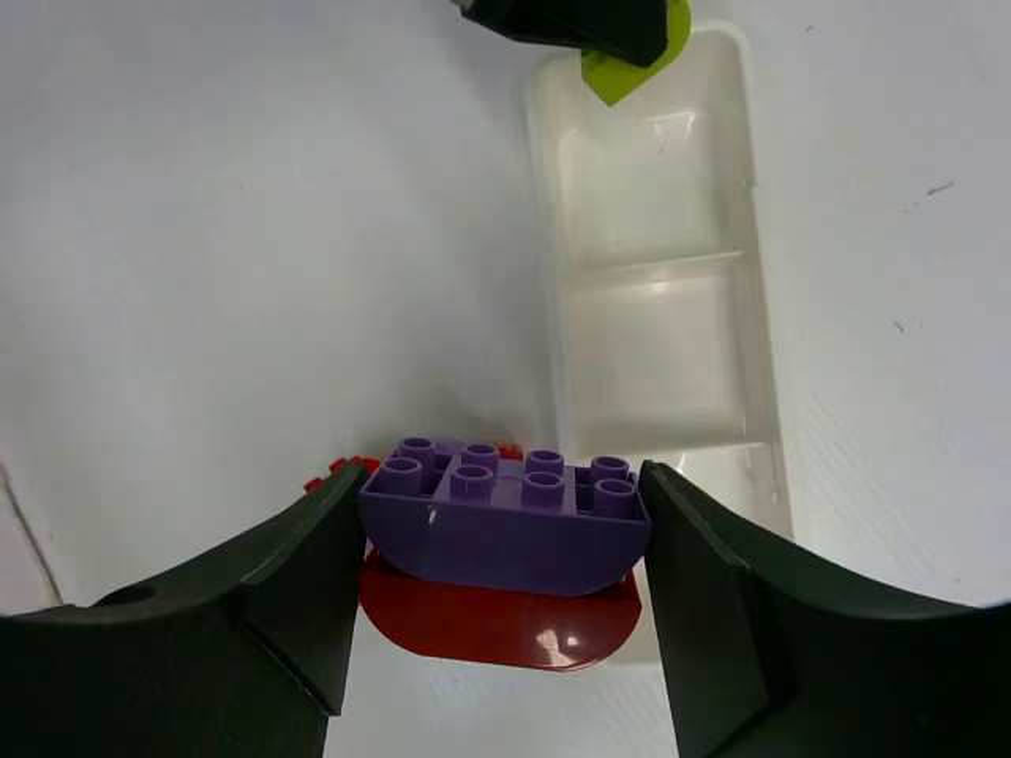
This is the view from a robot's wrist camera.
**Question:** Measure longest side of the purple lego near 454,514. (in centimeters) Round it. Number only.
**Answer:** 6

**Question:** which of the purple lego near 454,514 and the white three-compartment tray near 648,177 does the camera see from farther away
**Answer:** white three-compartment tray

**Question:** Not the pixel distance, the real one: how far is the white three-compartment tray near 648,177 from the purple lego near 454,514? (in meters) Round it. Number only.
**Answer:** 0.25

